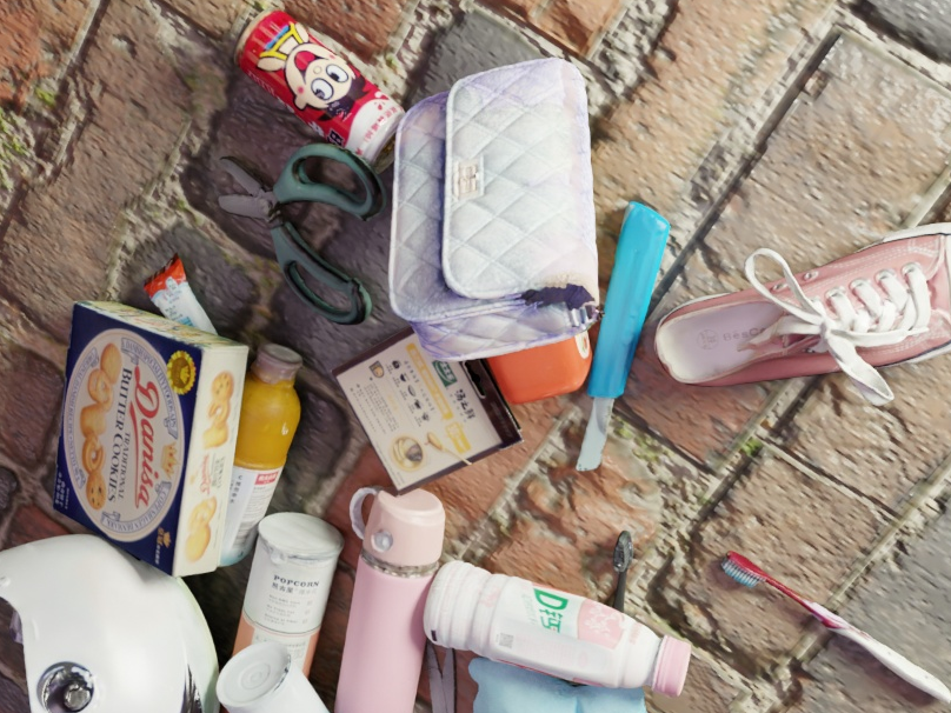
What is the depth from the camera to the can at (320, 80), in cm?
79.0
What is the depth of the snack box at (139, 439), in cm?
86.2
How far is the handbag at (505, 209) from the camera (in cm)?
71.2
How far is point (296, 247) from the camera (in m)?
0.82
